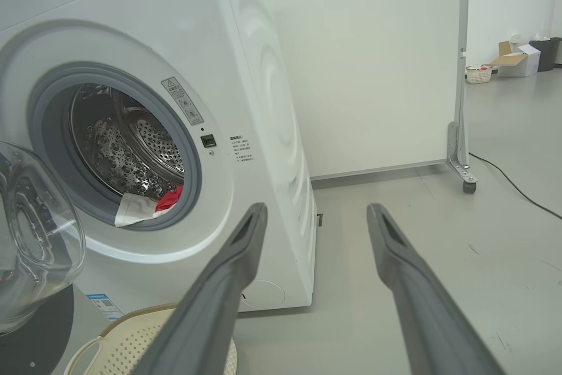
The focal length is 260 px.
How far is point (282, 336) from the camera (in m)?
0.613
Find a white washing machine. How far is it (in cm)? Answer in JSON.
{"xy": [153, 72], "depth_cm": 37.3}
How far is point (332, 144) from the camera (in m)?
1.021
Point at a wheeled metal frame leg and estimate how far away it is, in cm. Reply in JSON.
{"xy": [470, 180], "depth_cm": 91.5}
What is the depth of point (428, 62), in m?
0.817
